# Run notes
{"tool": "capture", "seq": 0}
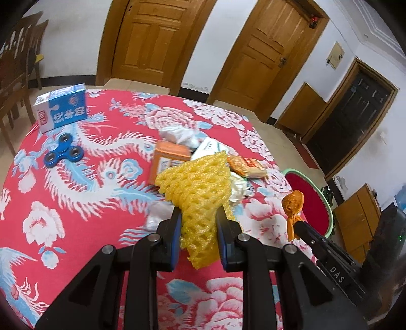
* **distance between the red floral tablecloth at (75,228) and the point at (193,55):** 1.68 m
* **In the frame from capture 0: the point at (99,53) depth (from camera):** 1.00 m
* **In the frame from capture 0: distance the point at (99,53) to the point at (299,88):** 2.51 m
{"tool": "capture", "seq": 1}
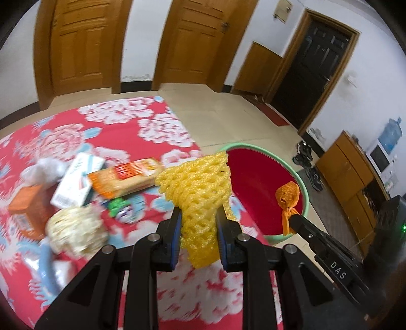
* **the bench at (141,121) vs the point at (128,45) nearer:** the bench at (141,121)
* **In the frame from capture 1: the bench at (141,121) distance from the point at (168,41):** 1.47 m
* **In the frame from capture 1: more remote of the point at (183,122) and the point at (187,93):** the point at (187,93)
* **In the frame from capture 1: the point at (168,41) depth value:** 1.16 m
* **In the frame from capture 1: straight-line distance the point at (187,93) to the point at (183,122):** 0.64 m
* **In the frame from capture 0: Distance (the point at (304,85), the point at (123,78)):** 2.41 m
